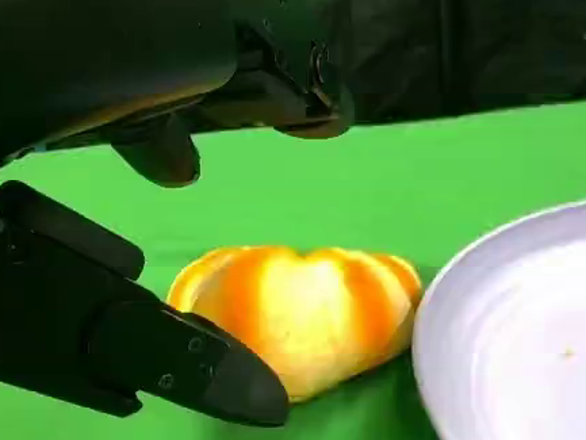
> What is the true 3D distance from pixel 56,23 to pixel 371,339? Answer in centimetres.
They're about 15.1 cm apart.
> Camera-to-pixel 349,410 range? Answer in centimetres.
It's 19.0 cm away.
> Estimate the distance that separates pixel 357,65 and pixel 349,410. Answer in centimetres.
I'd say 64.2 cm.
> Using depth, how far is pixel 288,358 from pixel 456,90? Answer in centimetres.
roughly 65.3 cm
